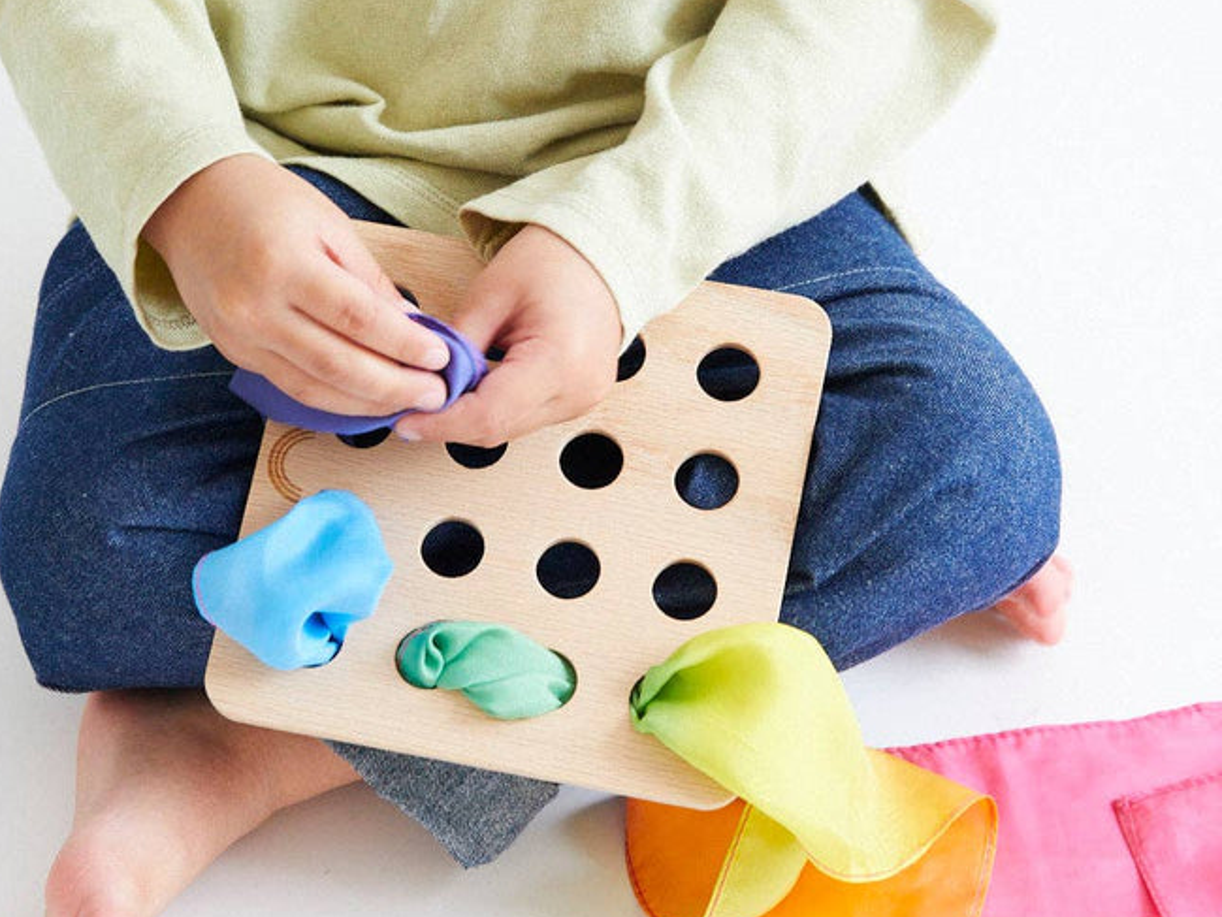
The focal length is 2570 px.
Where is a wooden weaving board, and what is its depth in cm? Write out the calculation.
Pixel: (539, 522)
Edge pixels: (240, 720), (827, 347)
Span in the image = √((827 − 240)² + (720 − 347)²) = 695 px
Actual span ≈ 23.4 cm
Depth = focal length × actual span / span in the image = 2570 × 23.4 / 695 = 86.5 cm
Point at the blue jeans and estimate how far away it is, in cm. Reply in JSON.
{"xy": [192, 452], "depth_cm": 89.5}
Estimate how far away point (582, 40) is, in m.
0.909
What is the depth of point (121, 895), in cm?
87.0
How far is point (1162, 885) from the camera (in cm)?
91.4
